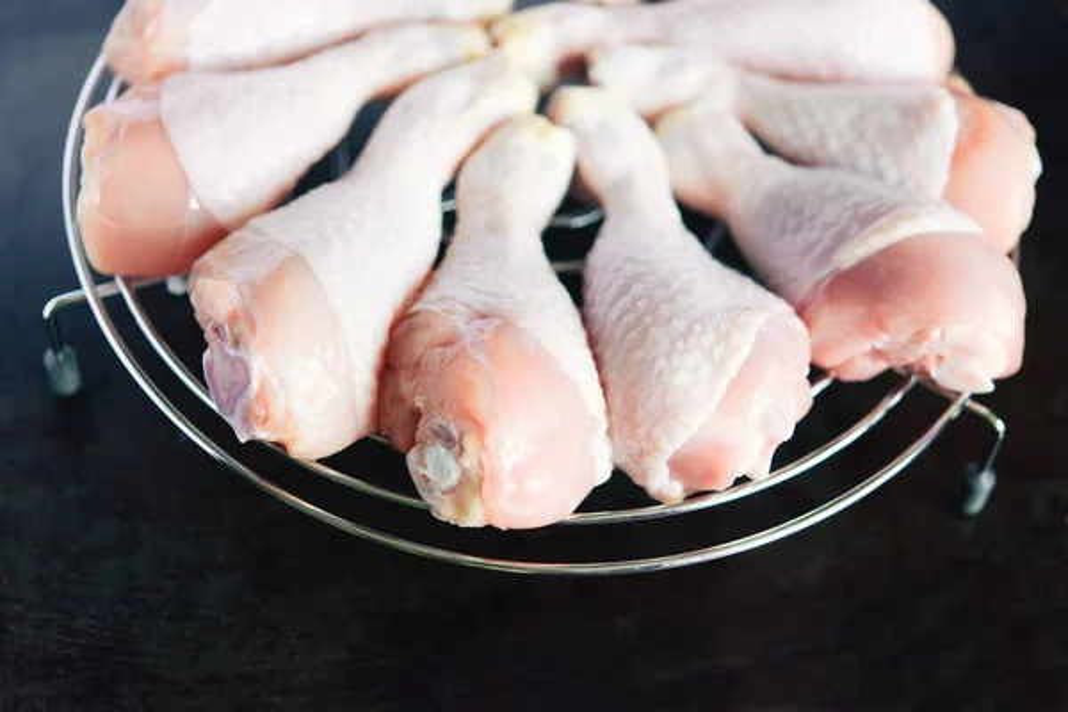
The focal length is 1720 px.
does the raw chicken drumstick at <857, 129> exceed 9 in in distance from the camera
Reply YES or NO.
YES

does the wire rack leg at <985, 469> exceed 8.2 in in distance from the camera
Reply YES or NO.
YES

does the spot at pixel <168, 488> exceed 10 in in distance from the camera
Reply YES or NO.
YES

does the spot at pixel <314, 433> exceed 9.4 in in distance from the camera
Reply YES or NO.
YES

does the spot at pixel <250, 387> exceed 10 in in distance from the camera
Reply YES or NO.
YES

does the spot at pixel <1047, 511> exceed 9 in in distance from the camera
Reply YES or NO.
YES

